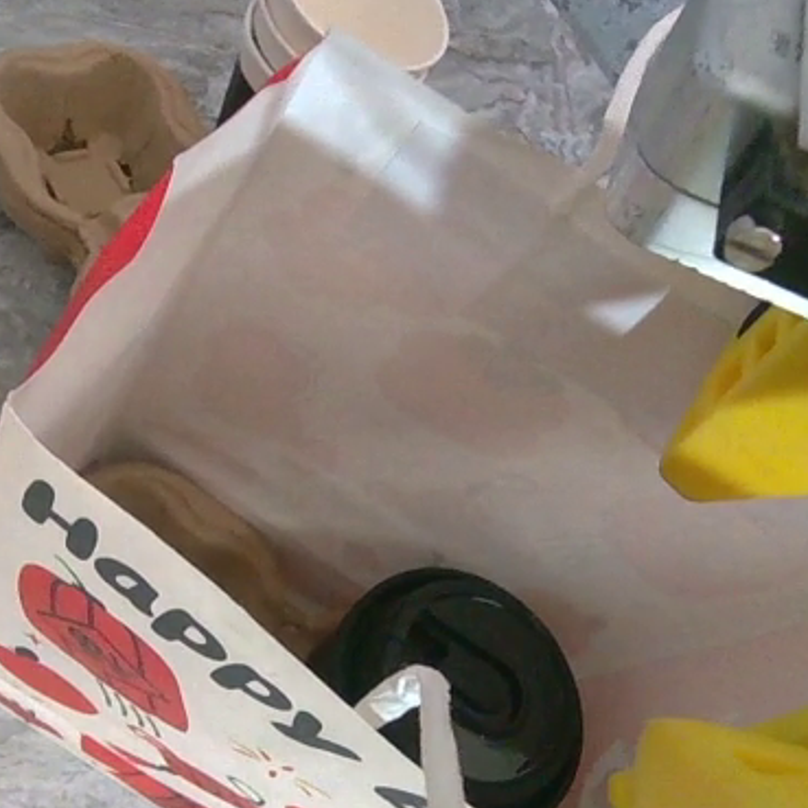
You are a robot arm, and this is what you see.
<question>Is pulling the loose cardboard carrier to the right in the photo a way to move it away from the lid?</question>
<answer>No.</answer>
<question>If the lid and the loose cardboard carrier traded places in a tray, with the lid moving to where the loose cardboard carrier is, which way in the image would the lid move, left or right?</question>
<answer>Left.</answer>
